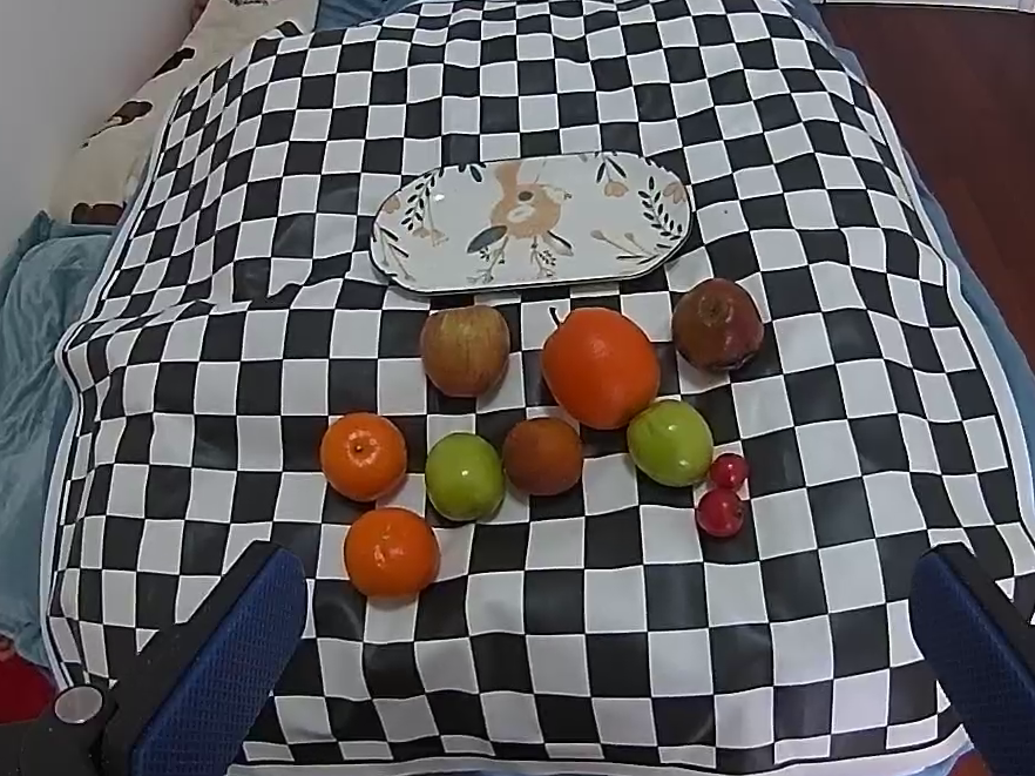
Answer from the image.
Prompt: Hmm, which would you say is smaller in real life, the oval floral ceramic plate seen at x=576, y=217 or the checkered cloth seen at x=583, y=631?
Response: The oval floral ceramic plate.

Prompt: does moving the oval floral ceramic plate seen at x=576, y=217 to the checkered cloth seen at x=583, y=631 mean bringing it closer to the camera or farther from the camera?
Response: Closer.

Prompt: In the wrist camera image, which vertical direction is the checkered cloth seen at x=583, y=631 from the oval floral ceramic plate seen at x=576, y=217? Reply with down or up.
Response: Down.

